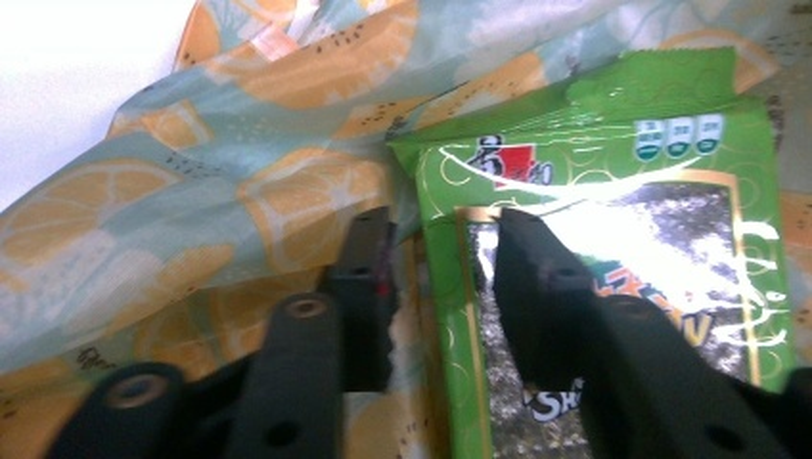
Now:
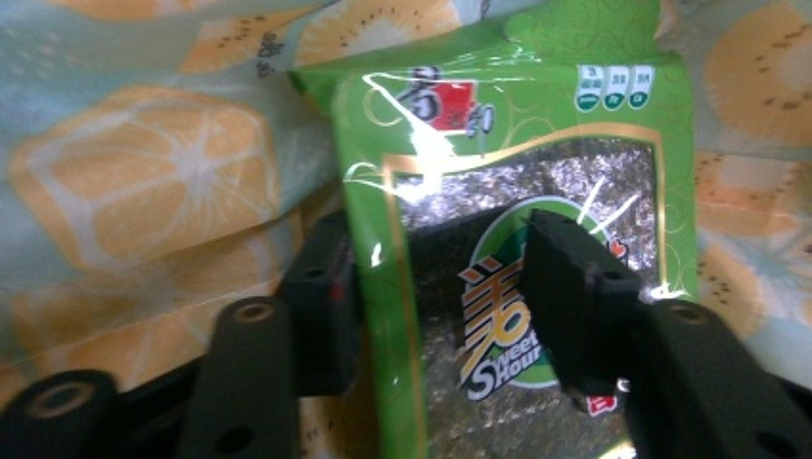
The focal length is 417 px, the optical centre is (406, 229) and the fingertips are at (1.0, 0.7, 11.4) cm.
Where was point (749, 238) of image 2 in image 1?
out of view
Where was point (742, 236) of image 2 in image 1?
out of view
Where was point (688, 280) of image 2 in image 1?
[780, 324]
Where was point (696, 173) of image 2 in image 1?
[794, 215]
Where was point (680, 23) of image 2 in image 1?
[784, 71]
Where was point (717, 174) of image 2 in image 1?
out of view
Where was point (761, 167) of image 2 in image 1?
out of view
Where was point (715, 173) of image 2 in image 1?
out of view
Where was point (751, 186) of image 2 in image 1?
out of view
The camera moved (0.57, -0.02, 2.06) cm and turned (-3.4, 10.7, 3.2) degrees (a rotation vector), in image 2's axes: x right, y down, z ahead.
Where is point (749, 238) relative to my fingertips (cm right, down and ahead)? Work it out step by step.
Same point in image 1: out of view, so can't triangulate
Estimated depth ≈ 12.4 cm
Right of the camera = (x - centre x) · depth / focal length = (749 - 406) · 12.4 / 417 = 10.2 cm
Down from the camera = (y - centre y) · depth / focal length = (238 - 229) · 12.4 / 417 = 0.3 cm
From the fingertips = (right, down, depth) - fingertips = (10.2, 0.3, 12.4) - (1.0, 0.7, 11.4) = (9.2, -0.4, 1.0) cm
Between the fingers? no
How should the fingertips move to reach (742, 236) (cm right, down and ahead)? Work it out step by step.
Same point in image 1: out of view, so can't triangulate
Estimated depth ≈ 12.5 cm
Right of the camera = (x - centre x) · depth / focal length = (742 - 406) · 12.5 / 417 = 10.1 cm
Down from the camera = (y - centre y) · depth / focal length = (236 - 229) · 12.5 / 417 = 0.2 cm
From the fingertips = (right, down, depth) - fingertips = (10.1, 0.2, 12.5) - (1.0, 0.7, 11.4) = (9.1, -0.5, 1.1) cm
Between the fingers? no
